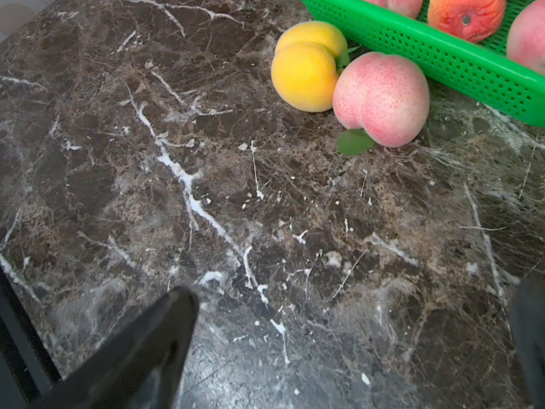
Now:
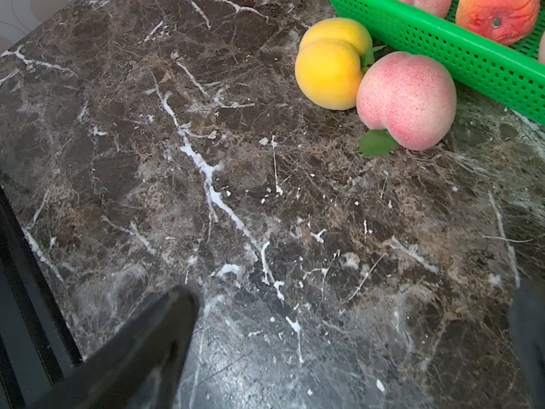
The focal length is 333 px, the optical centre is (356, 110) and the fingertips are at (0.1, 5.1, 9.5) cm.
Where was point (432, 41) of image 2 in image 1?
[404, 40]
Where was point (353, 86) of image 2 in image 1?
[329, 88]
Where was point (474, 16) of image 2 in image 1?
[444, 15]
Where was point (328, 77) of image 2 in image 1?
[304, 80]
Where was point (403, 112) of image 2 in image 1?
[378, 111]
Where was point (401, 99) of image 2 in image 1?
[375, 98]
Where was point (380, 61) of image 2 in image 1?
[354, 62]
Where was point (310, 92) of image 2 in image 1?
[287, 96]
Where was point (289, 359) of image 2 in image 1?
[275, 361]
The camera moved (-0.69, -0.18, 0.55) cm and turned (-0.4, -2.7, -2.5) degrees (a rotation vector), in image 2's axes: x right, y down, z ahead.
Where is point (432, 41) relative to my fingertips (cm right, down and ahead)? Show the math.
Same point in image 1: (404, 40)
Lens distortion: small
Corrected for the turn = (404, 40) rotated by (0.4, 2.7, 2.5) degrees = (423, 40)
Disparity in x = 423 - 432 = -9 px, too small to triangulate
Depth ~ 29.2 cm
Right of the camera ~ 6.7 cm
Down from the camera ~ -5.7 cm
Offset = (right, down, depth) - fingertips = (6.7, -5.7, 29.2) - (0.1, 5.1, 9.5) = (6.6, -10.8, 19.7) cm
Is that point where the fingertips would close? no
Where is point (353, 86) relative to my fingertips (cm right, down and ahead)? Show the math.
Same point in image 1: (329, 88)
Lens distortion: small
Corrected for the turn = (329, 88) rotated by (0.4, 2.7, 2.5) degrees = (346, 85)
Disparity in x = 346 - 353 = -7 px, too small to triangulate
Depth ~ 29.8 cm
Right of the camera ~ -0.3 cm
Down from the camera ~ -2.0 cm
Offset = (right, down, depth) - fingertips = (-0.3, -2.0, 29.8) - (0.1, 5.1, 9.5) = (-0.4, -7.1, 20.3) cm
Is that point where the fingertips would close? no
